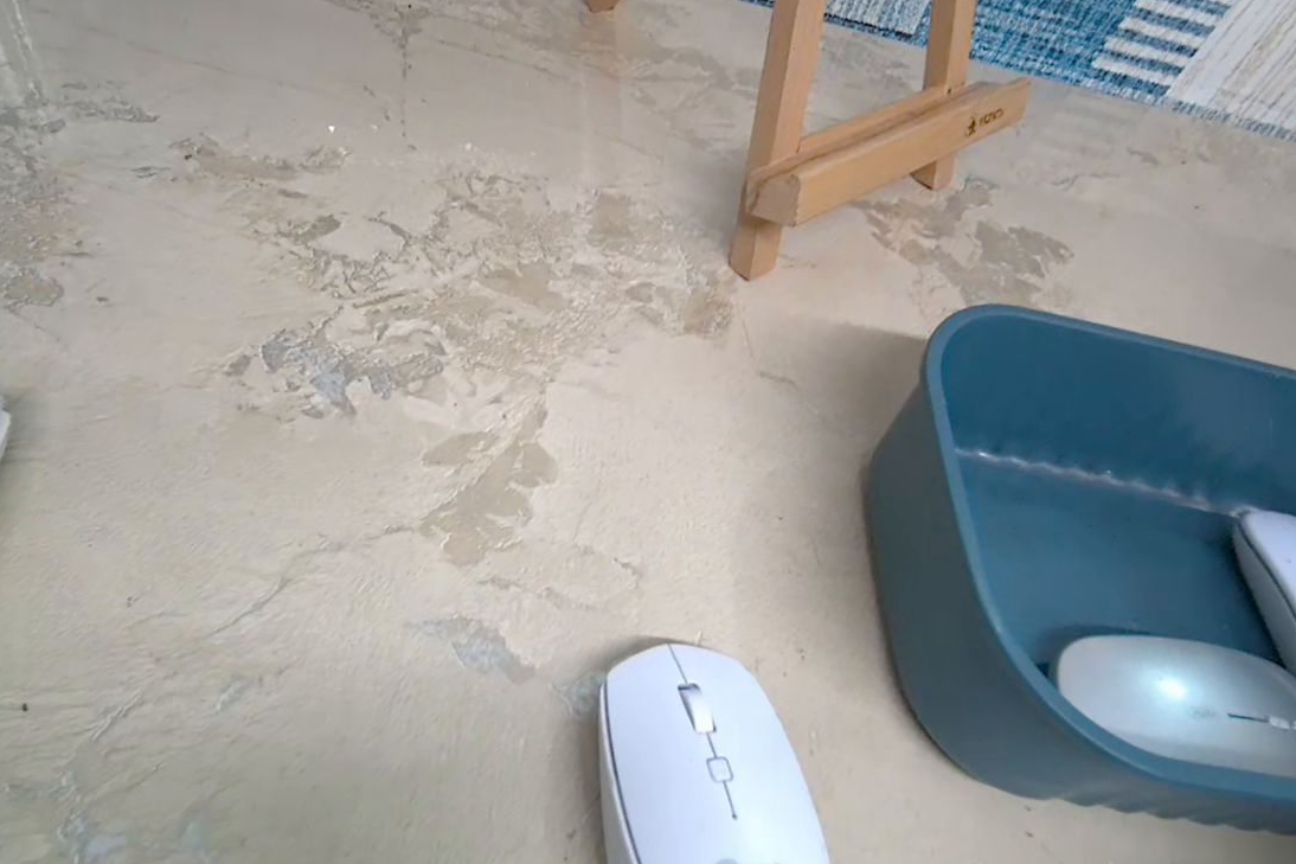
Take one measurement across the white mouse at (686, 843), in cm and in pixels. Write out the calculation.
Real size: about 5.7 cm
Endpoints: (607, 858), (818, 821)
Size in the image = sqrt((818 - 607)^2 + (858 - 821)^2) = 214 px
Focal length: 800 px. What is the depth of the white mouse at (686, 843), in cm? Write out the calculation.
Depth = focal length * real size / size in the image = 800 * 5.7 / 214 = 21.3 cm
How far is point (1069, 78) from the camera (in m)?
0.578
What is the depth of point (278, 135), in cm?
35.0
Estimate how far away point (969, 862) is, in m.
0.246
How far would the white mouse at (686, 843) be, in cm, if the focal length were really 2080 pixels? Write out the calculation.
Depth = focal length * real size / size in the image = 2080 * 5.7 / 214 = 55.4 cm
